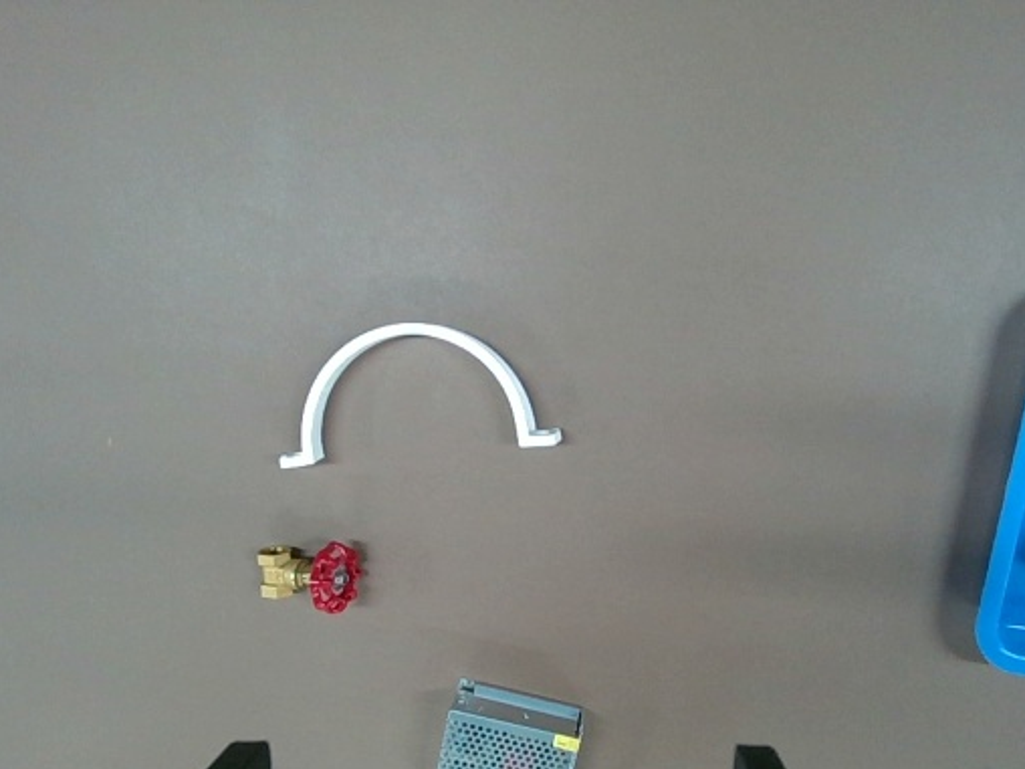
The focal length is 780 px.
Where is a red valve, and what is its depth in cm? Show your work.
Location: (335, 566)
Edges: (326, 610), (343, 543)
Size in the image = √((343 − 326)² + (610 − 543)²) = 69 px
True size ≈ 4.9 cm
Distance from the camera = focal length × true size / size in the image = 780 × 4.9 / 69 = 55.4 cm
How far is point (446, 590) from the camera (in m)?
0.590
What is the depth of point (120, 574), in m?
0.608
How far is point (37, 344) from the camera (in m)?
0.574
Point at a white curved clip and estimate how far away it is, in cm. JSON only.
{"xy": [317, 398], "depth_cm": 54.2}
